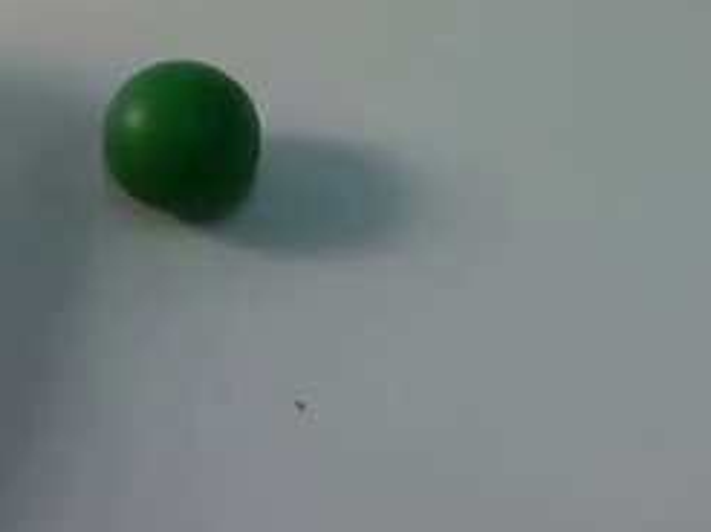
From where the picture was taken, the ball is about 0.48 meters away.
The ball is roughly 0.04 meters across.
